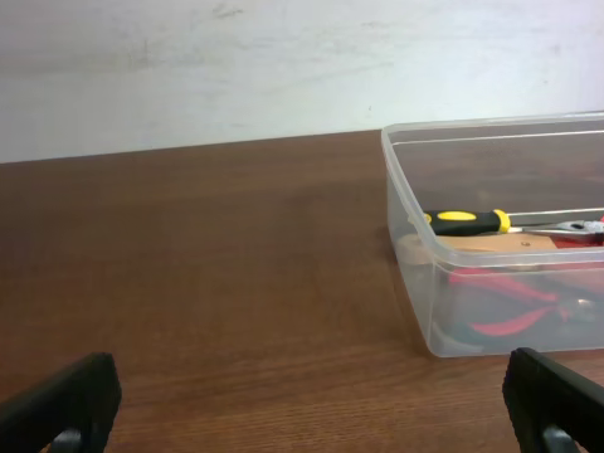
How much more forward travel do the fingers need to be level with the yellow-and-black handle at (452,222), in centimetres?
That'd be 26.0 cm.

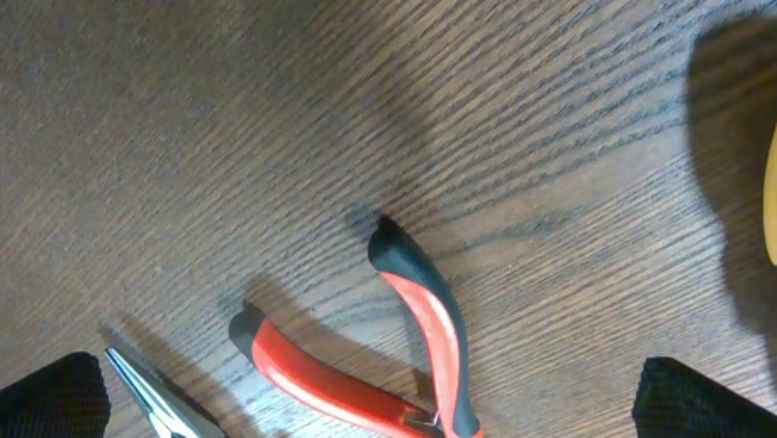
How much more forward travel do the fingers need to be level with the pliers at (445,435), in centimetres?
That'd be 5.7 cm.

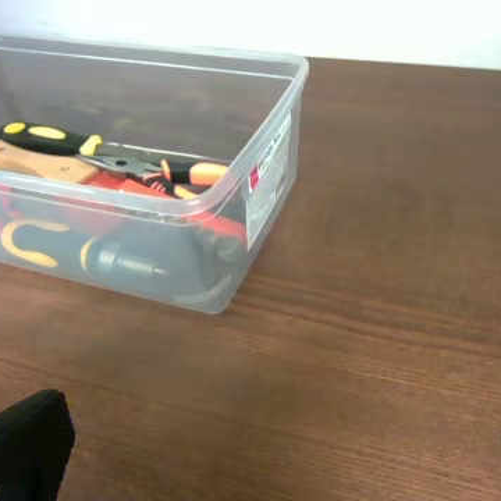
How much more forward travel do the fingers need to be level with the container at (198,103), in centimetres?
That'd be 32.4 cm.

